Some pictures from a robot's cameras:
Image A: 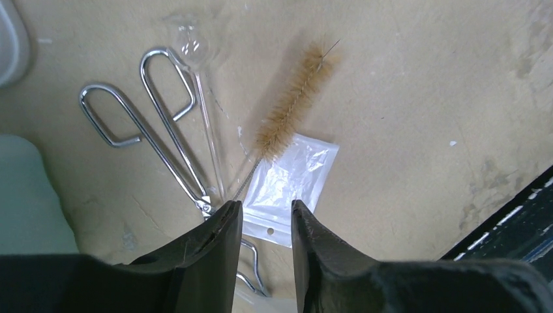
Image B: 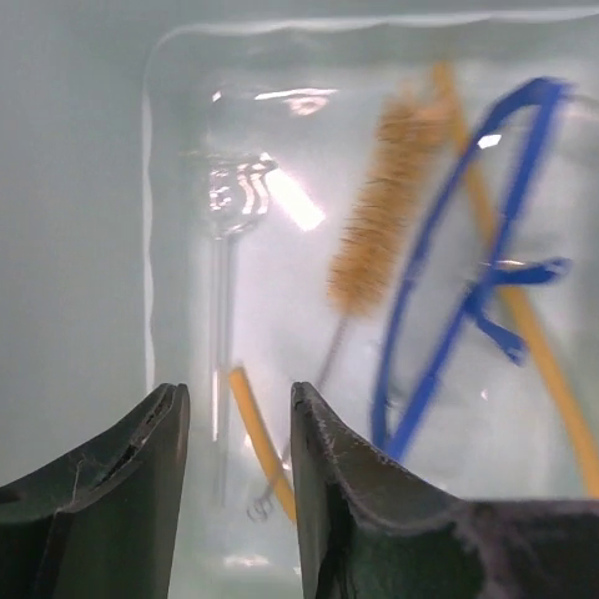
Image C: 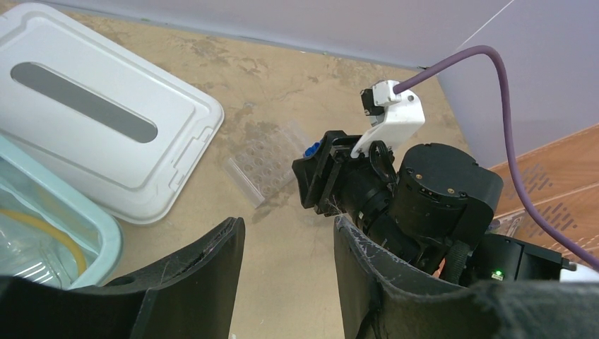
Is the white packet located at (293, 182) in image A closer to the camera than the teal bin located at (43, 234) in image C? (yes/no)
Yes
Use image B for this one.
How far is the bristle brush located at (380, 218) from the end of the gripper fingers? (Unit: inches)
Approximately 4.5 in
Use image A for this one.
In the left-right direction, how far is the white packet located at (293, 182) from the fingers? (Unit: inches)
Right: 0.7 in
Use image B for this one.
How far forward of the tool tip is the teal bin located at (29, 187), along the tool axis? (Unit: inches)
Approximately 1.7 in
